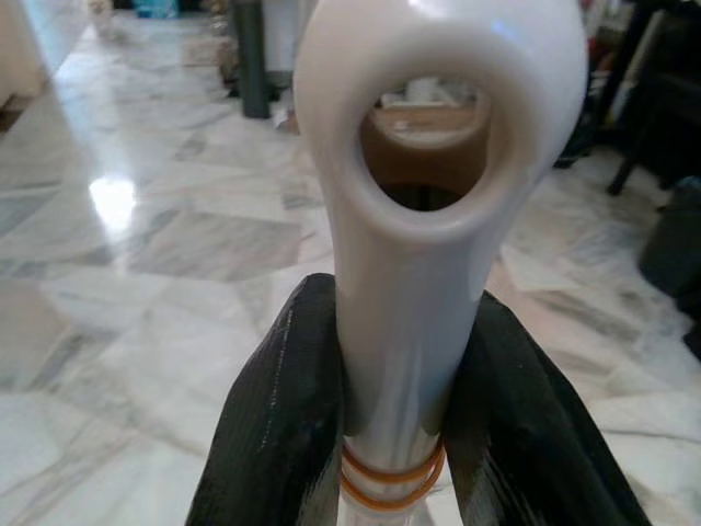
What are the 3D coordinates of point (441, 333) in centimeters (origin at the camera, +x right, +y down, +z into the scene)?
(1.2, 1.0, 6.2)

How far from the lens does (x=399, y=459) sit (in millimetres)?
82

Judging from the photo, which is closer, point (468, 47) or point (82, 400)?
point (468, 47)

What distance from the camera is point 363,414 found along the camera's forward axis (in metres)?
0.07

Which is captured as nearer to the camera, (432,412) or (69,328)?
(432,412)

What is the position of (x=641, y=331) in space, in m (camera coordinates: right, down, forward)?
(0.735, 0.179, 1.142)

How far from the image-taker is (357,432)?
0.08 m

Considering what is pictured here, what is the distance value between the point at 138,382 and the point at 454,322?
0.99m

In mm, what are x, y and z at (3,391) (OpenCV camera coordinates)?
(-691, 254, 868)

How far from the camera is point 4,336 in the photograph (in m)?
0.96

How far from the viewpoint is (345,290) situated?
0.204 ft

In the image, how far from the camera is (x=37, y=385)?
88.5cm

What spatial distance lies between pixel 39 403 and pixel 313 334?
1031 millimetres

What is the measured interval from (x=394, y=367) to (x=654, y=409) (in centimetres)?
113.5

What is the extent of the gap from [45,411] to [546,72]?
1.05 meters

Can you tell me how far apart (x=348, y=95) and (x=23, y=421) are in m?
1.04

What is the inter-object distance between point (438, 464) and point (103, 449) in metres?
0.92

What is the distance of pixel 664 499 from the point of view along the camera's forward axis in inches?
32.00

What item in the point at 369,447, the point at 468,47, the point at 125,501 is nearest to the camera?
the point at 468,47

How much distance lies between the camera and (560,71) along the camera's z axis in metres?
0.06

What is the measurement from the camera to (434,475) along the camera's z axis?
0.09 meters

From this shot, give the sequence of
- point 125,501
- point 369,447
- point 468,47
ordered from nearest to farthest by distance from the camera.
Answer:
point 468,47 → point 369,447 → point 125,501

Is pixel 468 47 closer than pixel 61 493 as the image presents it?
Yes
